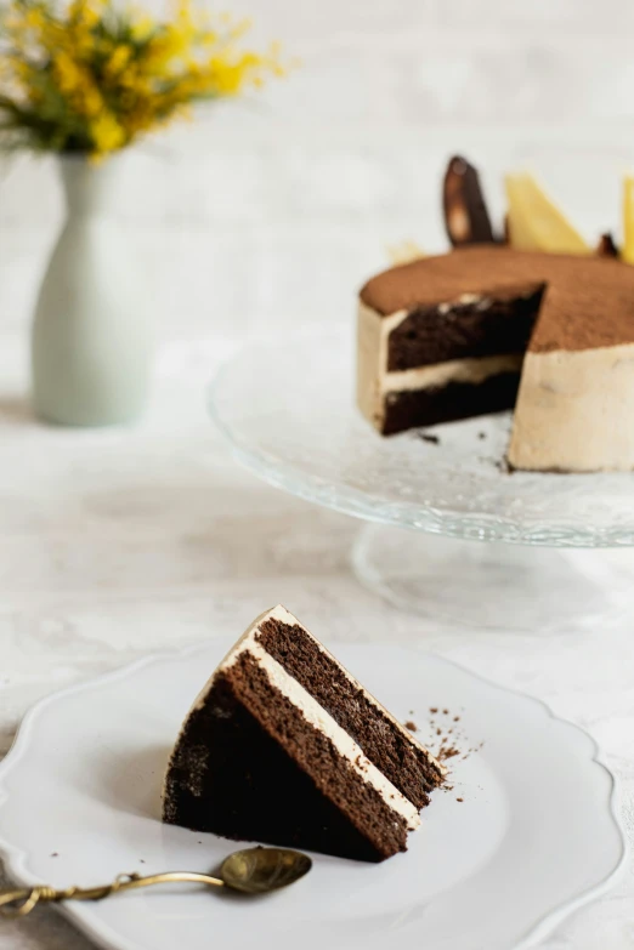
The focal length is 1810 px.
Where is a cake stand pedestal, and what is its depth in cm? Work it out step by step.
Pixel: (491, 580)
Edge pixels: (352, 563), (627, 599)
Size in the image = √((627 - 352)² + (599 - 563)²) = 277 px
Real size ≈ 16.1 cm
Distance from the camera = focal length × real size / size in the image = 1810 × 16.1 / 277 = 105.2 cm
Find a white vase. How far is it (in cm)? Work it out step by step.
Pixel: (90, 308)
Edge pixels: (88, 425), (95, 165)
Size in the image = √((95 - 88)² + (425 - 165)²) = 260 px
Real size ≈ 18.2 cm
Distance from the camera = focal length × real size / size in the image = 1810 × 18.2 / 260 = 126.7 cm
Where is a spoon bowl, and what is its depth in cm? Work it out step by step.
Pixel: (264, 869)
Edge pixels: (220, 874), (311, 864)
Size in the image = √((311 - 220)² + (874 - 864)²) = 92 px
Real size ≈ 3.7 cm
Distance from the camera = focal length × real size / size in the image = 1810 × 3.7 / 92 = 72.8 cm
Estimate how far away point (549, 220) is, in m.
1.273
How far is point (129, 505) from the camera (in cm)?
115.6
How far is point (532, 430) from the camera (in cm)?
105.5
